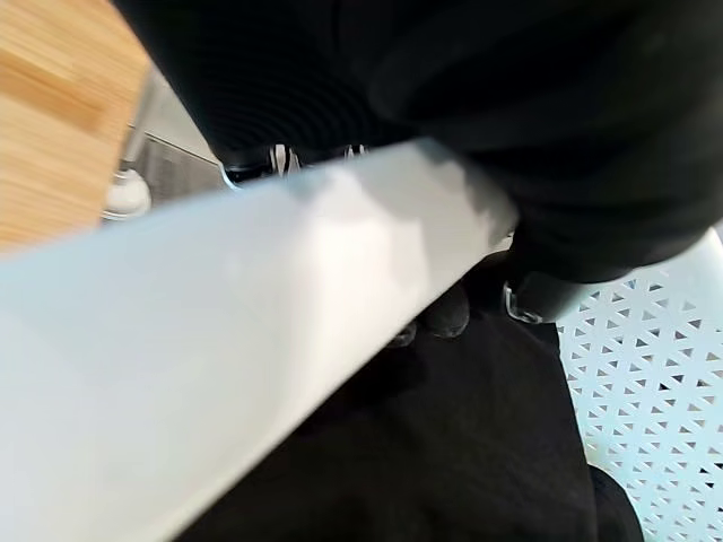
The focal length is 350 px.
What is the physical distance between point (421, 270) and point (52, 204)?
12.52 inches

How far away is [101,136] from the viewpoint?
300 mm

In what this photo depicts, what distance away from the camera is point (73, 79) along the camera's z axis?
300mm

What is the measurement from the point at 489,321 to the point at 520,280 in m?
0.11

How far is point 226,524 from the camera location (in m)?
0.11

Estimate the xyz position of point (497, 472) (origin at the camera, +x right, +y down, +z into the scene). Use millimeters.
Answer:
(57, 80, 158)

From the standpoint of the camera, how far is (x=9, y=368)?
0.126ft

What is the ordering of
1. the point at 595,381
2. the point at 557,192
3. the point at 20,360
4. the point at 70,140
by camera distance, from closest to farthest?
1. the point at 20,360
2. the point at 557,192
3. the point at 595,381
4. the point at 70,140

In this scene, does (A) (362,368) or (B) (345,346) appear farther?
(A) (362,368)

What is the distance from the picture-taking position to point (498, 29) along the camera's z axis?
45 millimetres

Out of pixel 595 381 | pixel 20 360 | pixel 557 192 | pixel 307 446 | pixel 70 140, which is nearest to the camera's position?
pixel 20 360

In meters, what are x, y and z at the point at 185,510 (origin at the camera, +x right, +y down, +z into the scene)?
(-0.024, 0.029, 0.047)

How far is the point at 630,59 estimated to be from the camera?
4.1cm

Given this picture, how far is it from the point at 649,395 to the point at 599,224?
20.5 centimetres

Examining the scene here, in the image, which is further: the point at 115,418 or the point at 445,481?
the point at 445,481

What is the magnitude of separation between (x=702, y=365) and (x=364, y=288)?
0.22 meters

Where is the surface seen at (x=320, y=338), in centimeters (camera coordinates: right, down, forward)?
(-0.8, 0.8, 5.9)

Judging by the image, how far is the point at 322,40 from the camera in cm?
5.0

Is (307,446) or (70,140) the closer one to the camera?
(307,446)

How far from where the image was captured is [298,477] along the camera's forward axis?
12.6 centimetres

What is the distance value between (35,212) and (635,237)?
0.35 metres

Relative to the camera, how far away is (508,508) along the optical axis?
15.1cm

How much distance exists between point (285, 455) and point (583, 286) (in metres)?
0.11
